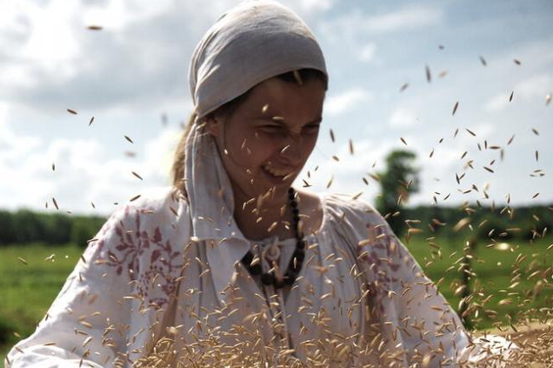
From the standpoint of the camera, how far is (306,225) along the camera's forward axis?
2961 millimetres

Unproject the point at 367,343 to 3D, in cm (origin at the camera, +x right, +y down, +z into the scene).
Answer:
(39, 68, 281)

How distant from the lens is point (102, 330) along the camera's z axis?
2.59 meters

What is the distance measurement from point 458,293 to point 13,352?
1648 millimetres

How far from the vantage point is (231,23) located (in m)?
2.65

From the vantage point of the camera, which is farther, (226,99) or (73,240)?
(73,240)

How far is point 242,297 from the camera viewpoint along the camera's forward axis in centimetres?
243

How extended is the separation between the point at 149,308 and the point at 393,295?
1038mm

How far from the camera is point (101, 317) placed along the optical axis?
2.60 meters

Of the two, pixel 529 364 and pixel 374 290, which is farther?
pixel 374 290

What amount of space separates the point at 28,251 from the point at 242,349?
36.5 m

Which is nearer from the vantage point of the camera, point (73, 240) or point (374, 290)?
point (374, 290)

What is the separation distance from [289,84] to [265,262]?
2.47 feet

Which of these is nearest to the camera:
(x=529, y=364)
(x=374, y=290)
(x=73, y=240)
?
(x=529, y=364)

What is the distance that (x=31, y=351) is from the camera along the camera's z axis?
7.83 ft

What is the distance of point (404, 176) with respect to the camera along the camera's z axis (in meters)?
38.9

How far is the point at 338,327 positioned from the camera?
2.68m

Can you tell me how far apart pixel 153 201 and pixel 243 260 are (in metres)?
0.48

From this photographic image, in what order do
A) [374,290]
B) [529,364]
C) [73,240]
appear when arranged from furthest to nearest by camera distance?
[73,240], [374,290], [529,364]

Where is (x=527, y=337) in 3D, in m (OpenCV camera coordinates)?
(1.03, 0.63, 2.68)

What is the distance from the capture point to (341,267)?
2.89 m

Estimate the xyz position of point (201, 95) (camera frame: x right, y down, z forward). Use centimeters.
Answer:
(-31, -36, 266)

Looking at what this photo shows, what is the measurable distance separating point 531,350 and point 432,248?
1.71ft
